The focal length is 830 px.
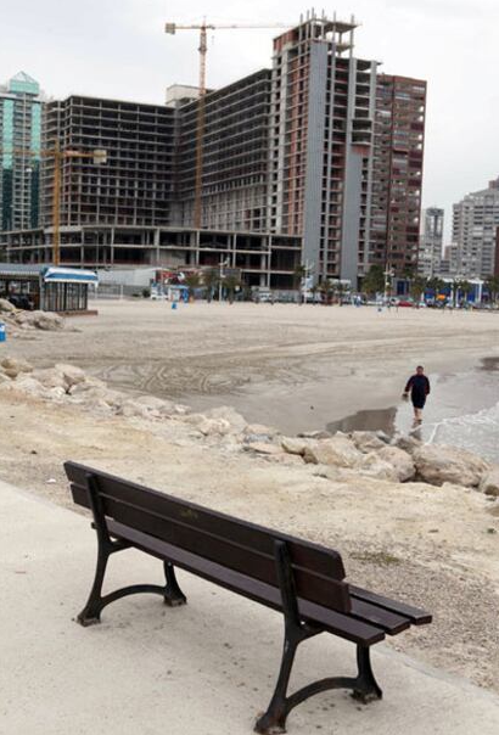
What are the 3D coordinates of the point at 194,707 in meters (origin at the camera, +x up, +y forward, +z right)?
(-1.51, 3.67, -0.25)

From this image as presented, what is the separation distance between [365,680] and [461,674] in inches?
29.5

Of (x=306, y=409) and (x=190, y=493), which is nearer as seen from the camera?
(x=190, y=493)

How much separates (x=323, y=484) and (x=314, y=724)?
5.45 m

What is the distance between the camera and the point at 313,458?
1168 centimetres

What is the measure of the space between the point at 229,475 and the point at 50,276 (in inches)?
1692

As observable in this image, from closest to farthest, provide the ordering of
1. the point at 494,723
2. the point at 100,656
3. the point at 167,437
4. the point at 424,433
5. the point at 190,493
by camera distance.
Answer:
1. the point at 494,723
2. the point at 100,656
3. the point at 190,493
4. the point at 167,437
5. the point at 424,433

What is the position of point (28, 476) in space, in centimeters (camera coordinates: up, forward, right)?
(-113, 858, -229)

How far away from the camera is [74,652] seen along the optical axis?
167 inches

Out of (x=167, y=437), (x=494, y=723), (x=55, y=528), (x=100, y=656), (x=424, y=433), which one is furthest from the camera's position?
(x=424, y=433)

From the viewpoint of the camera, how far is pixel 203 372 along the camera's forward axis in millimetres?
27857

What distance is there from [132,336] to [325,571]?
3761cm

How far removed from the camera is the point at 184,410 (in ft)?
57.3

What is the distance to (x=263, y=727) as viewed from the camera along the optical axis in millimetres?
3498

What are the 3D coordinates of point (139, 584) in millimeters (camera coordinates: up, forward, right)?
(-1320, 5034, -669)

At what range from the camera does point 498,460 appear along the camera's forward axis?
1586 cm

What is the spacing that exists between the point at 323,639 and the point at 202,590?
0.97m

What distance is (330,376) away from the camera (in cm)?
2889

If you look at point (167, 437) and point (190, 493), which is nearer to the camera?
point (190, 493)

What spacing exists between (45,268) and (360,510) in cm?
4556

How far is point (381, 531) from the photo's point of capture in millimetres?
7166

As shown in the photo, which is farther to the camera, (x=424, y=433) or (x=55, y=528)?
(x=424, y=433)

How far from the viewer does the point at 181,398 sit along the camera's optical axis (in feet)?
71.9
